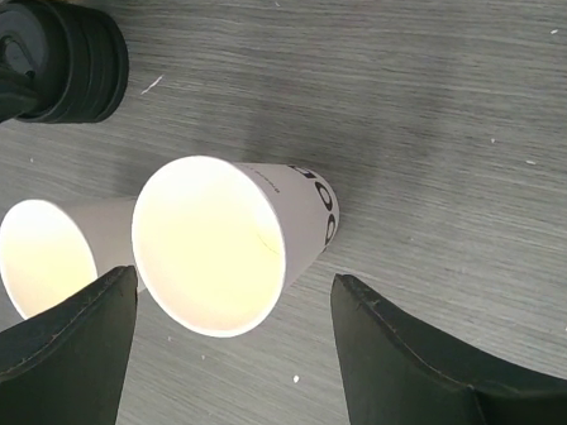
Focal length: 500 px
(1) Tell me which of the paper cup seen at (214, 246) and point (248, 401) sits nearer to the lens.
Solution: The paper cup seen at (214, 246)
(2) Give the 3D distance separating point (248, 401) and the paper cup seen at (214, 246).
Solution: Approximately 16.7 centimeters
(3) what is distance of point (67, 216) to the camera
Solution: Approximately 27.4 centimeters
